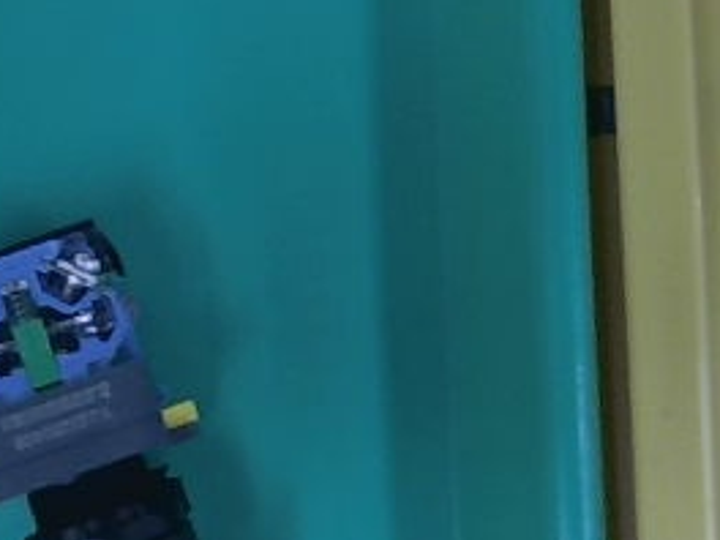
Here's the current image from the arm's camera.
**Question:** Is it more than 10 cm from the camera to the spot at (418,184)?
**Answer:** yes

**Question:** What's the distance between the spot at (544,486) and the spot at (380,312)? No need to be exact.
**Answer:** approximately 4 cm

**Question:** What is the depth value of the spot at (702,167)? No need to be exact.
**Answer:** approximately 25 cm

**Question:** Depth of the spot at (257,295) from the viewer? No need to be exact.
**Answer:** approximately 24 cm

